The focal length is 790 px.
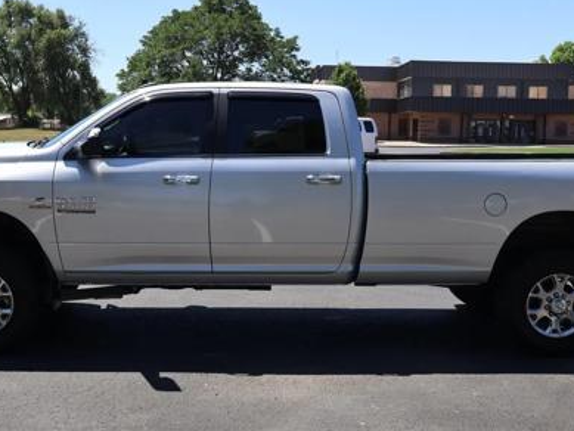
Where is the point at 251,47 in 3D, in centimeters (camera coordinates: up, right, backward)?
(1663, -352, -7835)

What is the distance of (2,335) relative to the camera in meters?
5.90

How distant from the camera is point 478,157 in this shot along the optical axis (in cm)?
641

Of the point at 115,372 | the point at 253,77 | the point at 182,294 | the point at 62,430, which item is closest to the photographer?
the point at 62,430

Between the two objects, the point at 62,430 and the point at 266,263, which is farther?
the point at 266,263

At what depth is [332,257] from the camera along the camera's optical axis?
600 centimetres

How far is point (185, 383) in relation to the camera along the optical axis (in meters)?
5.43

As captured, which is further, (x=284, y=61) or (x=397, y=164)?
(x=284, y=61)

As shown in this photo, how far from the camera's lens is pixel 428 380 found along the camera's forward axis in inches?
219

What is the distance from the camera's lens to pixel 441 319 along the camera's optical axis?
742 cm

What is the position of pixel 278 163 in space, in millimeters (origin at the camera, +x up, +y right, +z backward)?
(394, -67, -5920)

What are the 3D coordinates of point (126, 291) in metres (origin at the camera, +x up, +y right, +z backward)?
(-0.59, -1.26, -6.13)

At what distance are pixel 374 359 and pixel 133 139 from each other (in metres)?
2.49

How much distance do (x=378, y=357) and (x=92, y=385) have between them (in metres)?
2.17

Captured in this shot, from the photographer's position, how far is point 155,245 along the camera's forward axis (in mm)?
5899

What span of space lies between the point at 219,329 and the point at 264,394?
66.8 inches

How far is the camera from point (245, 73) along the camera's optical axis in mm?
78439

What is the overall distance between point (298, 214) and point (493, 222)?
148 cm

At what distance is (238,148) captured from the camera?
599 cm

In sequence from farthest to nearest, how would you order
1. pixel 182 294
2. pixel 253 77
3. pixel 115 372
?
pixel 253 77 > pixel 182 294 > pixel 115 372

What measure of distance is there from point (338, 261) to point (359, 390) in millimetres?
1087

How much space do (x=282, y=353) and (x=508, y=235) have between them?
197 cm

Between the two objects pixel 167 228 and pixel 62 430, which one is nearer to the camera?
pixel 62 430
